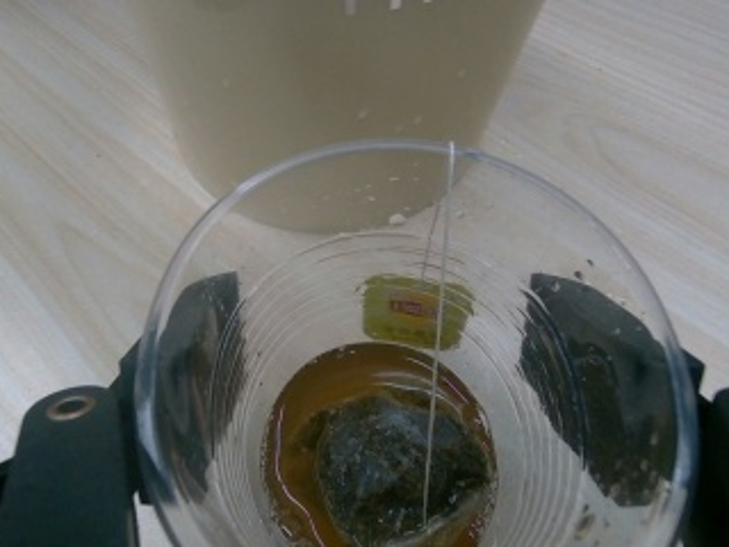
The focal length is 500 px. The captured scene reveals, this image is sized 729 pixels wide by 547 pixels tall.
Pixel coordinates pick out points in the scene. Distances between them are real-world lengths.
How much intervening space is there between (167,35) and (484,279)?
4.27 inches

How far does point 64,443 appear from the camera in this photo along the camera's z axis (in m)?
0.058

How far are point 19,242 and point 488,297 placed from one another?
17.1 cm

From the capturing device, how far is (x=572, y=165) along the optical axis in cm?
21.8

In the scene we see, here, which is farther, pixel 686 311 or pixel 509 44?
pixel 686 311

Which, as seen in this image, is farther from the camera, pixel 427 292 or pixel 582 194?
pixel 582 194

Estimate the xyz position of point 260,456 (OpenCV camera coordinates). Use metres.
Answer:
(-0.025, 0.044, 0.118)

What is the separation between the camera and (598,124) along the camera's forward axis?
23.3cm

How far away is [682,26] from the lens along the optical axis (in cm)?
28.1

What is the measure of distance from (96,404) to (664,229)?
0.688 feet

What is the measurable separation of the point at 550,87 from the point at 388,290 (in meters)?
0.161

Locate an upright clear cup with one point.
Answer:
[415, 377]

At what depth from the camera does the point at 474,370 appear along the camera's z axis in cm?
13.9

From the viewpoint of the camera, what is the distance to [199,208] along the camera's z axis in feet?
0.638

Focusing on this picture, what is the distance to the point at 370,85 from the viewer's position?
5.21 inches

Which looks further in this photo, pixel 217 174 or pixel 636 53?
pixel 636 53

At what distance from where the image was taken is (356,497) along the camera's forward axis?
113 millimetres

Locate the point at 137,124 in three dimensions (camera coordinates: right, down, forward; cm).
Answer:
(-10.2, -6.7, 21.7)
